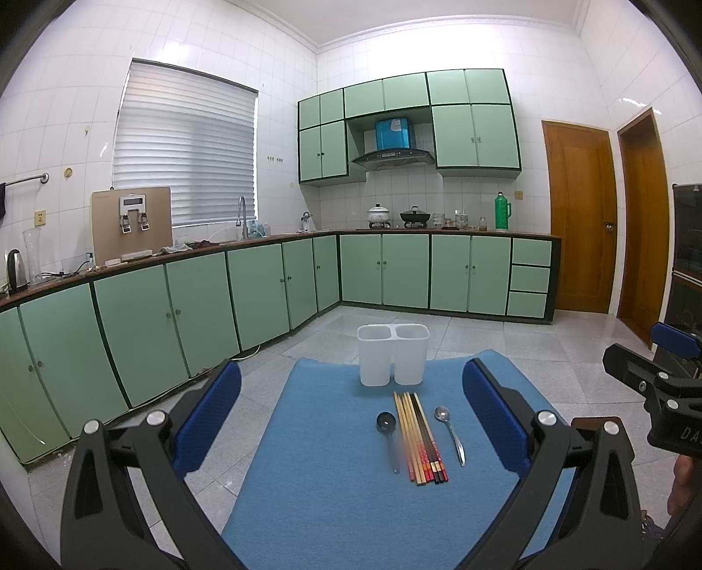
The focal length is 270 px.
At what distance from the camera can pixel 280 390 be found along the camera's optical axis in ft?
4.46

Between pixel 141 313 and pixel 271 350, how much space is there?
3.242 ft

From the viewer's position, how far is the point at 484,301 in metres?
2.19

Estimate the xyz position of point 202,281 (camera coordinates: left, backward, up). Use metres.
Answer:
(0.866, -1.383, 0.032)

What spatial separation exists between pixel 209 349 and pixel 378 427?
1.37m

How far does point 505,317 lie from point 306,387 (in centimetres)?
213.7

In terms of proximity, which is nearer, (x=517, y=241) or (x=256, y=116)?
(x=517, y=241)

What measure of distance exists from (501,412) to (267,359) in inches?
71.17

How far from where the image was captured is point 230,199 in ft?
6.89

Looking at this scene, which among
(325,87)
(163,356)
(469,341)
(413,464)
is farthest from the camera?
(325,87)

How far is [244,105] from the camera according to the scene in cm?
201.3

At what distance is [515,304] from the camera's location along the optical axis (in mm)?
2061

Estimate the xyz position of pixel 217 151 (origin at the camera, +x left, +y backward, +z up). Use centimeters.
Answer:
(116.0, -188.8, 115.9)

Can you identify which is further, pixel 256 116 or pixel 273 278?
pixel 256 116

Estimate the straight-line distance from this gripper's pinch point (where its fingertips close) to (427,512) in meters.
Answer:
0.30

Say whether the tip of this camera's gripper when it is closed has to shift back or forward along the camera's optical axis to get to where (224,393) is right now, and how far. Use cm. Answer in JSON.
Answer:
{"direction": "back", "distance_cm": 3.6}

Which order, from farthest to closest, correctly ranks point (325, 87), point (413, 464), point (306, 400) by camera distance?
point (325, 87) → point (306, 400) → point (413, 464)

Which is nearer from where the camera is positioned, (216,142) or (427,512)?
(427,512)

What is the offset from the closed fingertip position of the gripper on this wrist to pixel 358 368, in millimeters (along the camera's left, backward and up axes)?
(-13, -516, -167)

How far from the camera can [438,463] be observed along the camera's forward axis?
0.34 metres

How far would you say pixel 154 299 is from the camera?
111.0cm

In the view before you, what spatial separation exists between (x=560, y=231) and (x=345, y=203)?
2519 millimetres

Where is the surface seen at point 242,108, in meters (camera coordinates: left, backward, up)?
(1.055, -2.008, 1.717)

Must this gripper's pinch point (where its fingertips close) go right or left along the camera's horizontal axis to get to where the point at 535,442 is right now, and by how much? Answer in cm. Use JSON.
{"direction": "right", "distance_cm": 5.6}

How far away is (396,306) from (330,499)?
236.9cm

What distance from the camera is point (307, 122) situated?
2669 mm

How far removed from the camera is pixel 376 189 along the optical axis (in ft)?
9.74
